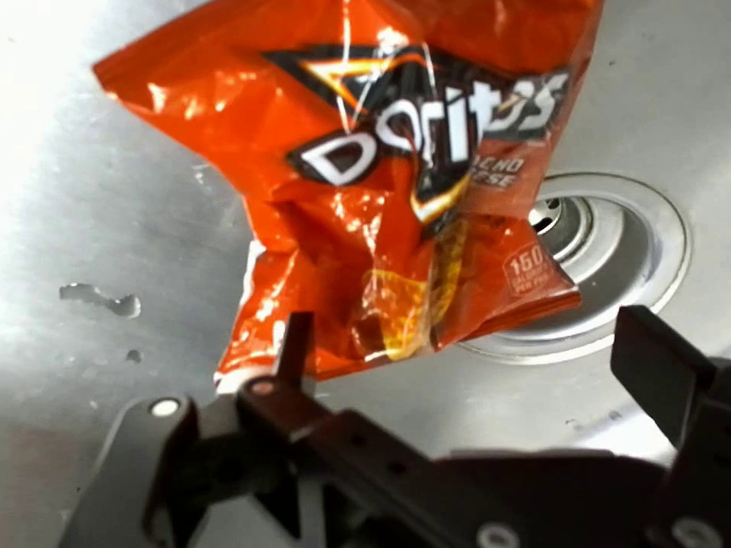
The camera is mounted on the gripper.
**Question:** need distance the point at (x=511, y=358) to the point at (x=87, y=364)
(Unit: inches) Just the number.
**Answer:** 8.1

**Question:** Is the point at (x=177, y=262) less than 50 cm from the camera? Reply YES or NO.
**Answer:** YES

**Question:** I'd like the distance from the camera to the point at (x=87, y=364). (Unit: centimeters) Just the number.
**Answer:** 25.5

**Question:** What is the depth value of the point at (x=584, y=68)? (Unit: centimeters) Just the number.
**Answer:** 15.0

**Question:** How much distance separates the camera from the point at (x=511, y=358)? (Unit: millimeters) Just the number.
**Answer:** 288

